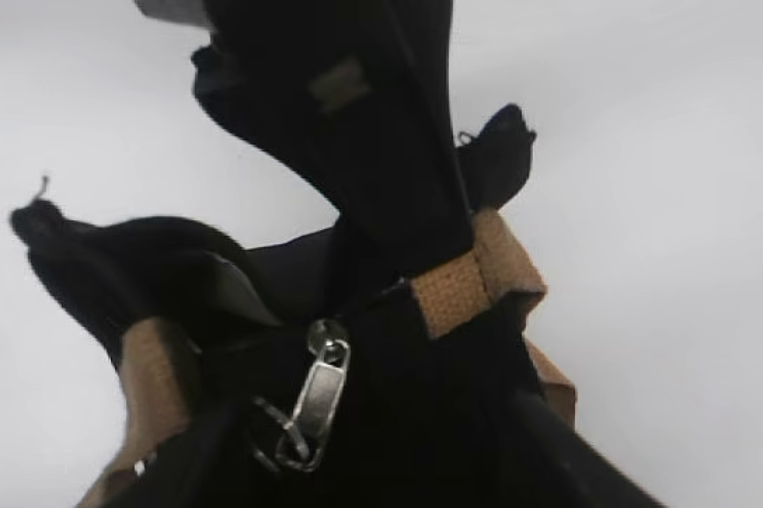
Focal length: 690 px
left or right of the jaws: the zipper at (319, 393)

left

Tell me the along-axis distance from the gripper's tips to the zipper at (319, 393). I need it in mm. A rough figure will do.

about 27 mm

